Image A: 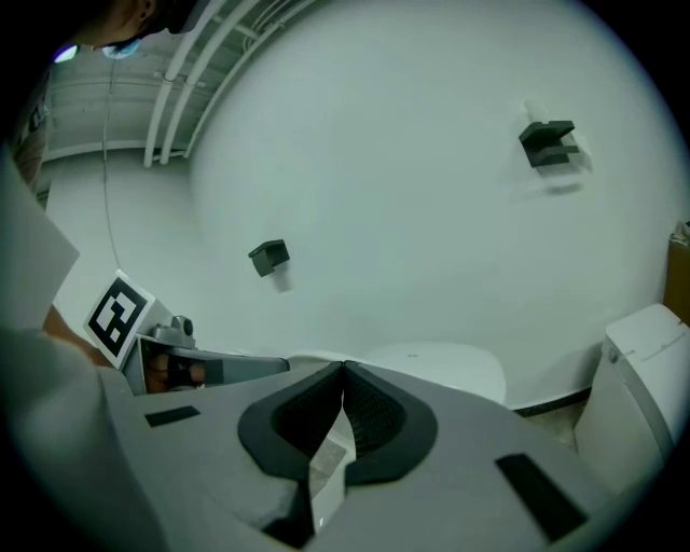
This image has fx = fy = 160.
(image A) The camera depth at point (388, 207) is 492 millimetres.
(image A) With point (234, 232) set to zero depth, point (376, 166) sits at -455 millimetres.
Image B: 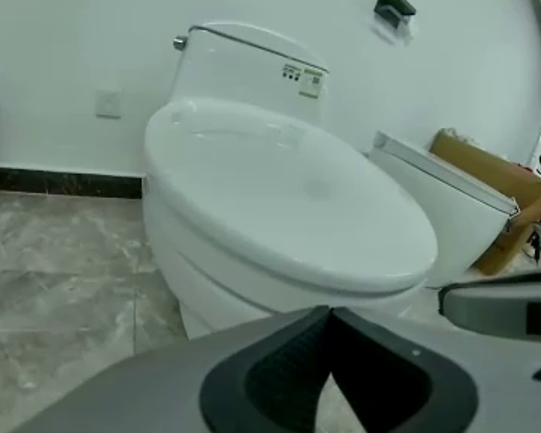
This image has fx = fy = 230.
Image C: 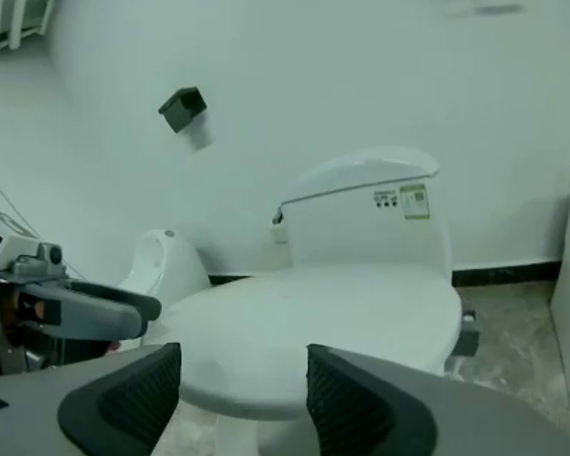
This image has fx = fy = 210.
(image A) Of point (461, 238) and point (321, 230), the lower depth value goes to point (461, 238).
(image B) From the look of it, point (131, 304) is 521 millimetres from the camera.
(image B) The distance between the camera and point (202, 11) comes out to 599 millimetres.
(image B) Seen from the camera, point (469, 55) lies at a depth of 938 millimetres.
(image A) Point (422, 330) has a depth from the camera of 536 millimetres.
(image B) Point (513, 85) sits 1251 millimetres from the camera.
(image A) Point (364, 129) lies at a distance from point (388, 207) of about 301 millimetres.
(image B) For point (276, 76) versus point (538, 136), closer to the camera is point (276, 76).
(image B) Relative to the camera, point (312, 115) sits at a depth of 562 millimetres.
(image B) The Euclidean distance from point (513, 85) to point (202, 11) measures 2839 millimetres.
